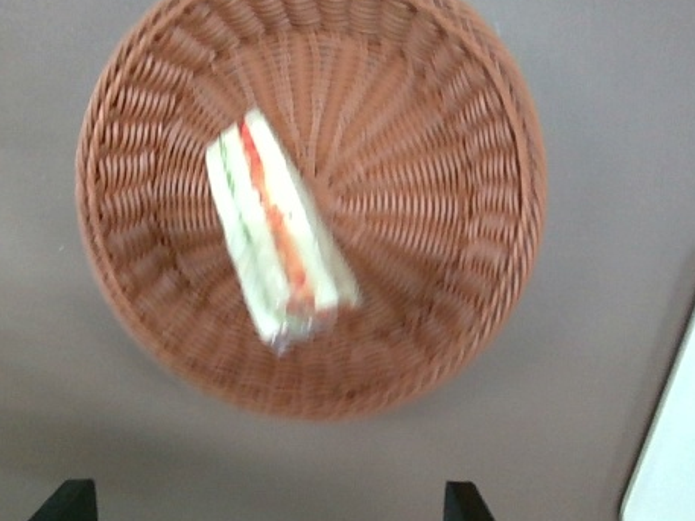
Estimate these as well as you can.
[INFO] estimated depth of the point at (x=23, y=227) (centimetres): 43
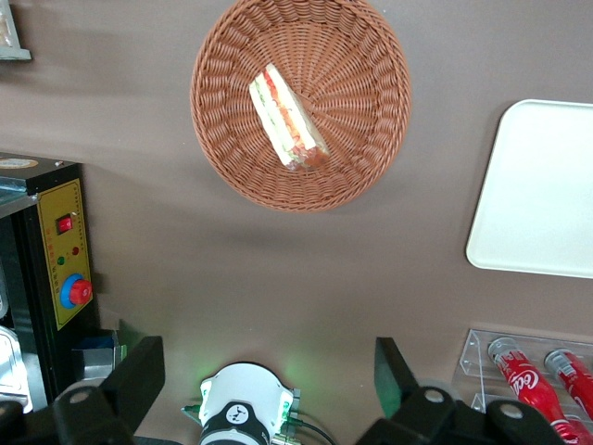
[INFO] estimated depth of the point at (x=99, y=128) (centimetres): 56
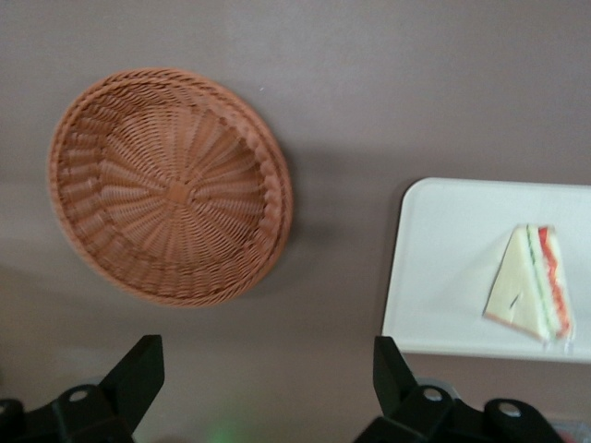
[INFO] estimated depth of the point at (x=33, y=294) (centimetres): 55
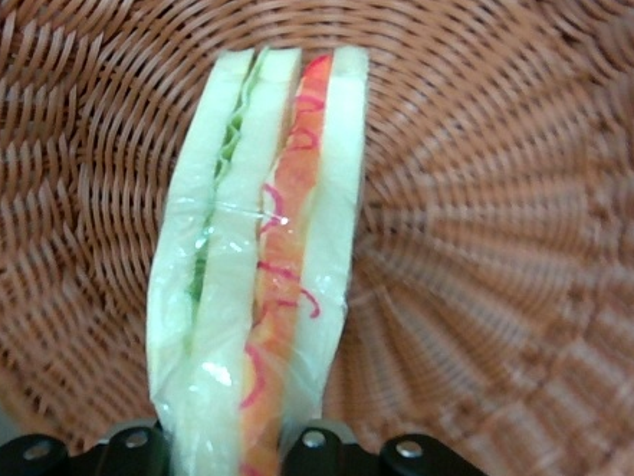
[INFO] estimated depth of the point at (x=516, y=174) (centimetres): 22
